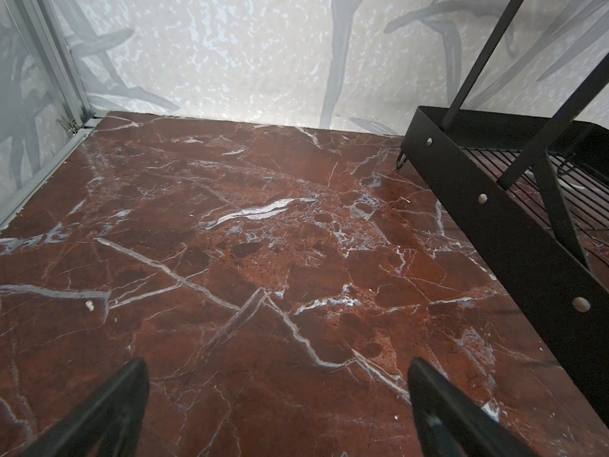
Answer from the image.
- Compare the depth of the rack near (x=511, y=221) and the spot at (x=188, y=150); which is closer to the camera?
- The rack near (x=511, y=221).
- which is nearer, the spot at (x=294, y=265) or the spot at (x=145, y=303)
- The spot at (x=145, y=303).
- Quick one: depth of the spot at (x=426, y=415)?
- 8.8 cm.
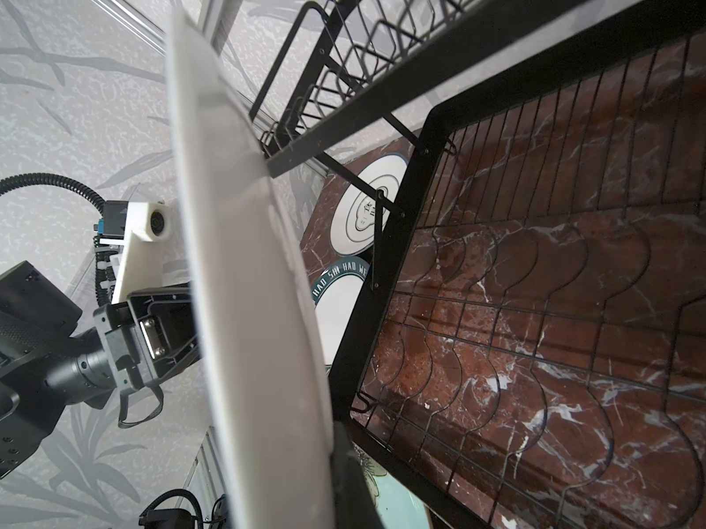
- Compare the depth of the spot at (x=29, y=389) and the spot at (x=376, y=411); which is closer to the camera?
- The spot at (x=29, y=389).
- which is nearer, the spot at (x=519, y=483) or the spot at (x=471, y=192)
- The spot at (x=519, y=483).
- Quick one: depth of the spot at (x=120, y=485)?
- 61.0 cm.
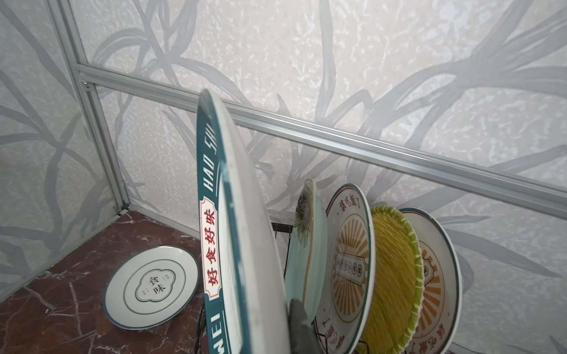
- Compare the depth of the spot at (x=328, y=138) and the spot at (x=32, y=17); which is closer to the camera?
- The spot at (x=328, y=138).
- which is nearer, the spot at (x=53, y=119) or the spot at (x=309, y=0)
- The spot at (x=309, y=0).
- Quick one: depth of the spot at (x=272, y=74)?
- 41.6 cm.
